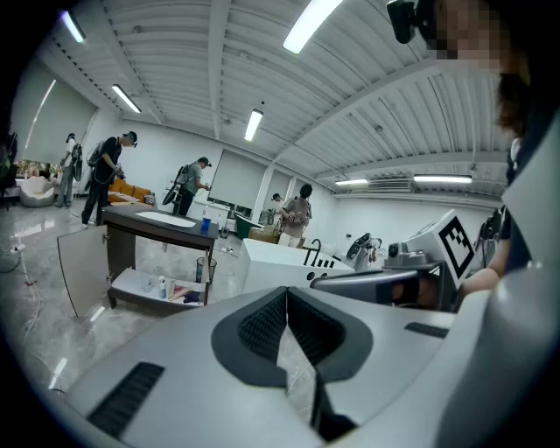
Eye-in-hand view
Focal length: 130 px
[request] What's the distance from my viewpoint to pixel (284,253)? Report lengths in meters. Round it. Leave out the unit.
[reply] 1.59
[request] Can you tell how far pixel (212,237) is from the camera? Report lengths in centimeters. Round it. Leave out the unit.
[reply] 75
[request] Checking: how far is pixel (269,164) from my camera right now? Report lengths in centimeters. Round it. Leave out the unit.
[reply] 433
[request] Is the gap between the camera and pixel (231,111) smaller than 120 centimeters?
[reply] No
